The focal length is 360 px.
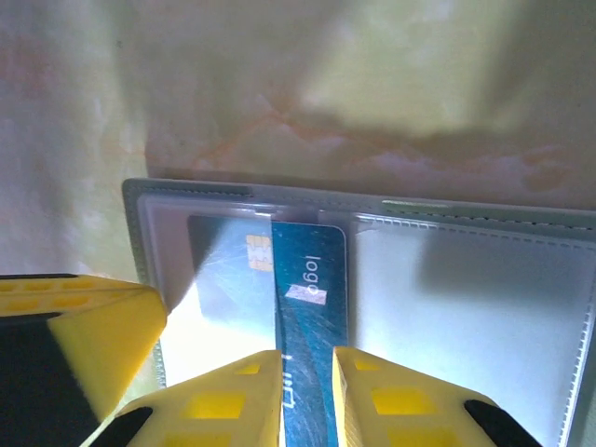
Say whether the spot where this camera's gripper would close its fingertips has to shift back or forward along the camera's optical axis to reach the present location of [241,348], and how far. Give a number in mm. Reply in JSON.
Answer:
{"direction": "forward", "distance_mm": 30}

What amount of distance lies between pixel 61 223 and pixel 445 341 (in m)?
0.187

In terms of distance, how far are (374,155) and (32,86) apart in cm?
16.5

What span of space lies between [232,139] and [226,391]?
7.5cm

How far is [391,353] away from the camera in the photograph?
0.331 feet

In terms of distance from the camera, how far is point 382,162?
93 mm

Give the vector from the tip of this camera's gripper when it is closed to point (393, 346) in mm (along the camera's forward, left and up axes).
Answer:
(7, -24, 2)

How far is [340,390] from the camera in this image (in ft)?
0.261

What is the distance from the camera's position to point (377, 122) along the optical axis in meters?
0.091

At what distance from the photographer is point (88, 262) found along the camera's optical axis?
0.593 feet

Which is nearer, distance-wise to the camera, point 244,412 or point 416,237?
point 244,412

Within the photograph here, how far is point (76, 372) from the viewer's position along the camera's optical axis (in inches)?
3.99

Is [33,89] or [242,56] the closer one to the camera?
[242,56]

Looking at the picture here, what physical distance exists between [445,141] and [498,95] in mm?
14

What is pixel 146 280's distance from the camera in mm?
143

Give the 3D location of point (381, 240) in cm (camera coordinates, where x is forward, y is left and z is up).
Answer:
(9.3, -2.1, -0.4)

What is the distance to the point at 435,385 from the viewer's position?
0.228ft

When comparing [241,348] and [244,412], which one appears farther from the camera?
[241,348]

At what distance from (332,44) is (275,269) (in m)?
0.063

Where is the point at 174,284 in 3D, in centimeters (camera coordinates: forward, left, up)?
(13.3, 4.6, -2.2)

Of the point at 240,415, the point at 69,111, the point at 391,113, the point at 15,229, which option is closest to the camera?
the point at 240,415

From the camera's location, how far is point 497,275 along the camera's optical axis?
0.084 m

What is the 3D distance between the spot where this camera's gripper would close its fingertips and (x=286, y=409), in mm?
35

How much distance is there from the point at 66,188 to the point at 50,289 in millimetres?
68

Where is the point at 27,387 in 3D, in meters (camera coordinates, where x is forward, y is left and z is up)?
(0.095, 0.073, -0.044)

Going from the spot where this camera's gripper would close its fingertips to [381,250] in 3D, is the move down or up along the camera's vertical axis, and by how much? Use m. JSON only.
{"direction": "up", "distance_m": 0.030}

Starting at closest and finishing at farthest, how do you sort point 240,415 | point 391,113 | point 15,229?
point 240,415 → point 391,113 → point 15,229
